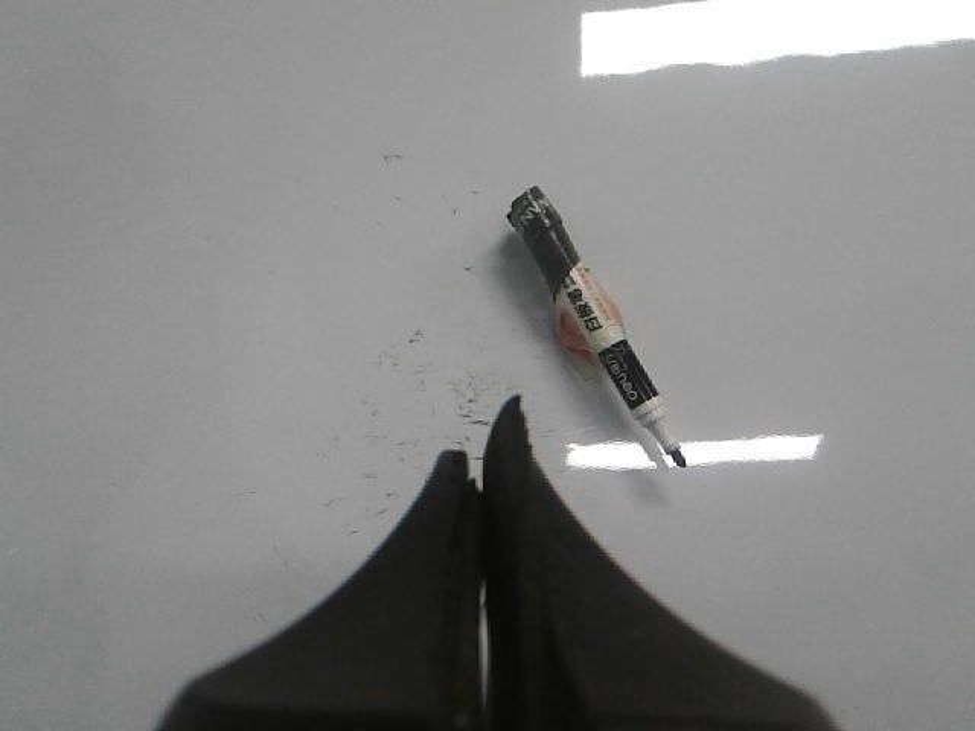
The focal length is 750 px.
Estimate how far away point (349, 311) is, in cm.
35.4
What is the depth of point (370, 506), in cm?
33.4
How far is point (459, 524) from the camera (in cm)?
8.8
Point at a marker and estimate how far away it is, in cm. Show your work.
Location: (581, 297)
Opposite edges: (518, 197), (684, 467)
Apparent size = √((684 − 518)² + (467 − 197)²) = 317 px
Real size ≈ 13.9 cm
Distance = focal length × real size / apparent size = 750 × 13.9 / 317 = 32.9 cm
